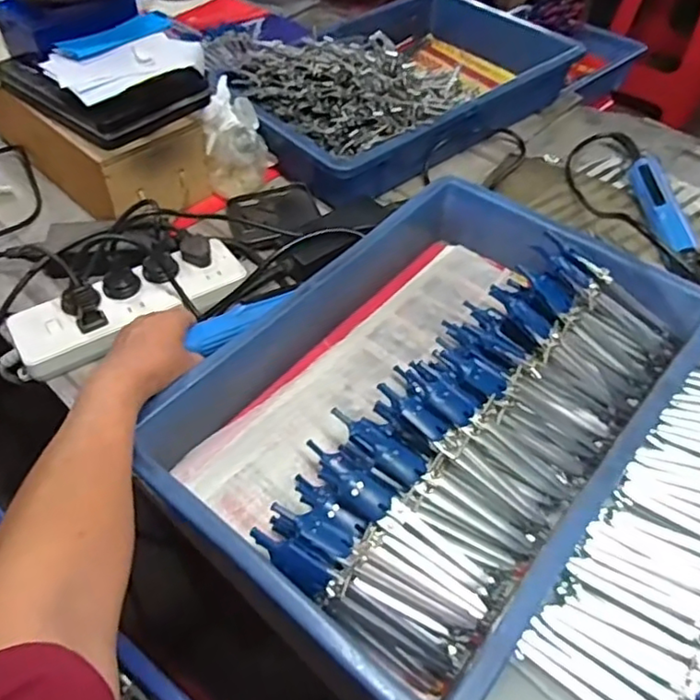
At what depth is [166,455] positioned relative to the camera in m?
0.484

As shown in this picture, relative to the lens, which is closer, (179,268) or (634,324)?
(634,324)

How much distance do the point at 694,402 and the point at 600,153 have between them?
41.0cm

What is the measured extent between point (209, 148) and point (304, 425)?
1.321 ft

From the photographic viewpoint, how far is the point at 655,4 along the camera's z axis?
2328 mm

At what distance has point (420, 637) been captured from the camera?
1.286 feet

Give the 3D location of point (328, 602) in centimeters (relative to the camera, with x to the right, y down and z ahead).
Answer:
(-1.4, 16.0, 38.7)

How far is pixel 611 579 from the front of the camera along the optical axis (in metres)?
0.442

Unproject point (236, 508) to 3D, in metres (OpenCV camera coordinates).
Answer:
(-0.090, 0.125, 0.477)

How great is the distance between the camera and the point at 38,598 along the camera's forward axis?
10.24 inches

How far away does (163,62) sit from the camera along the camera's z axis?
64.6 cm

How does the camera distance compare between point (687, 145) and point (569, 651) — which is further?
point (687, 145)

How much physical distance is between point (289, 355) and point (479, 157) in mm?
422

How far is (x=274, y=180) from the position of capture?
0.785 meters

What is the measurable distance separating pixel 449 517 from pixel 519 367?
0.137 meters

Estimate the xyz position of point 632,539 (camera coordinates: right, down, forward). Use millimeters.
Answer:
(206, 139, 464)

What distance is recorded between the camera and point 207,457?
19.90 inches

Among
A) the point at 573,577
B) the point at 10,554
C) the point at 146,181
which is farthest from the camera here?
the point at 146,181

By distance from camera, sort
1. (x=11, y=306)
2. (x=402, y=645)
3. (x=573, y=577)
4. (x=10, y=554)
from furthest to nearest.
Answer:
(x=11, y=306)
(x=573, y=577)
(x=402, y=645)
(x=10, y=554)

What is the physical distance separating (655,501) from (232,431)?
34.1 centimetres

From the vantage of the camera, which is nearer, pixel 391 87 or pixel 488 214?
pixel 488 214

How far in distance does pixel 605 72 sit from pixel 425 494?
47.13 inches

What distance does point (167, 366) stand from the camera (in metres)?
0.452
